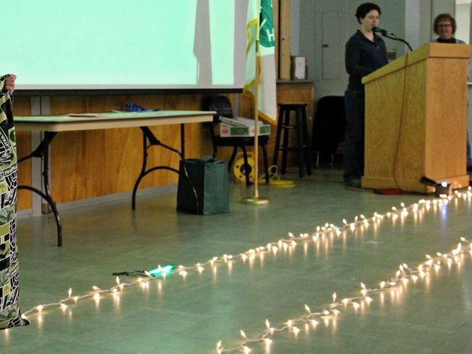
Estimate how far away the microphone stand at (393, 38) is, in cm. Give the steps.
Edges: (372, 27), (412, 48)
Actual size across the view ~ 36.3 cm
Size in the image = sqrt((412 - 372)**2 + (48 - 27)**2) = 45 px
Focal length ~ 820 px
Distance = focal length * actual size / size in the image = 820 * 36.3 / 45 = 661.5 cm
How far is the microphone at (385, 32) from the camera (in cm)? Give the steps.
Edges: (372, 28), (395, 36)
Actual size across the view ~ 19.9 cm
Size in the image = sqrt((395 - 372)**2 + (36 - 28)**2) = 24 px
Distance = focal length * actual size / size in the image = 820 * 19.9 / 24 = 679.9 cm
